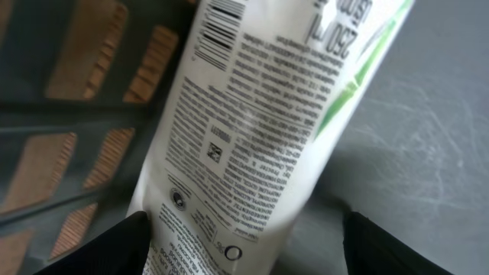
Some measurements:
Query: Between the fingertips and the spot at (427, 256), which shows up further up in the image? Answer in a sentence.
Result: In the image, the fingertips appear further up.
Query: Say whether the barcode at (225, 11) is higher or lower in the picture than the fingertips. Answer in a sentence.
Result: In the picture, the barcode at (225, 11) appears higher than the fingertips.
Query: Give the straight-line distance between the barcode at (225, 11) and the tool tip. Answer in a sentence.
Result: The separation between the fingertips and the barcode measures 2.9 inches.
